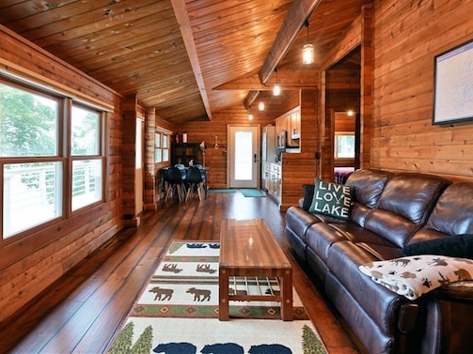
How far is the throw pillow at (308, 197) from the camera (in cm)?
327.1
